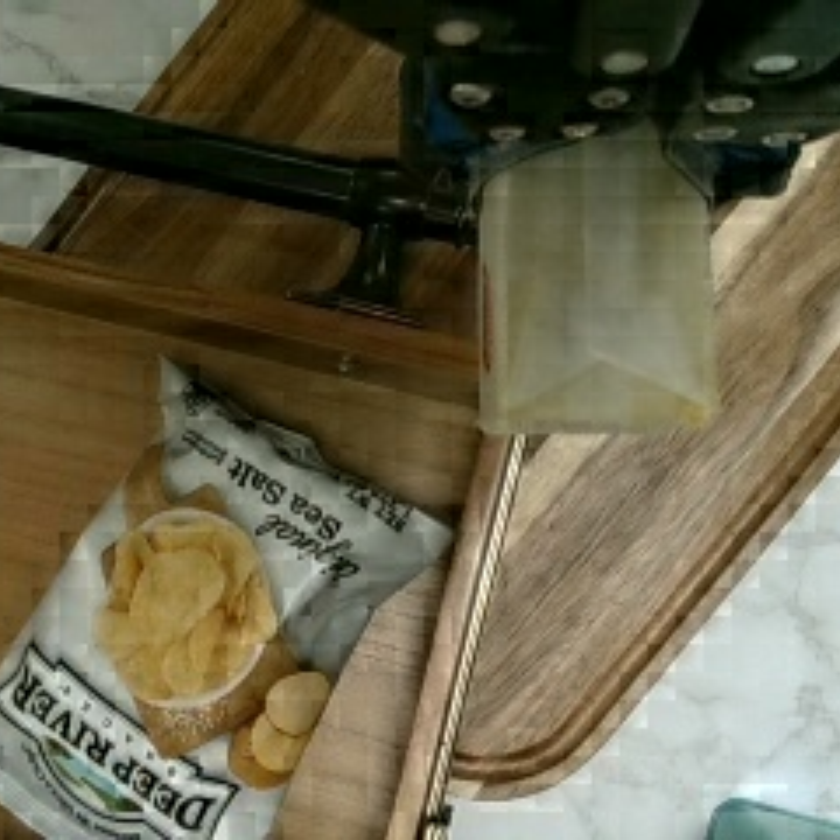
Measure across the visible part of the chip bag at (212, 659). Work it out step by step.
True size ≈ 11.0 cm
Endpoints: (64, 569), (315, 721)
Apparent size = √((315 − 64)² + (721 − 569)²) = 293 px
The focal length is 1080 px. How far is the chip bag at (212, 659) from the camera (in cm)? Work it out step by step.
Distance from the camera = focal length × true size ÷ apparent size = 1080 × 11.0 ÷ 293 = 40.5 cm
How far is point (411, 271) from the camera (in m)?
0.43
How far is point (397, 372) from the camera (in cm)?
41.2
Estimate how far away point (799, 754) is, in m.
0.42
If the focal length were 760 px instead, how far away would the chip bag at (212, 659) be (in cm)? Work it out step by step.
Distance from the camera = focal length × true size ÷ apparent size = 760 × 11.0 ÷ 293 = 28.5 cm
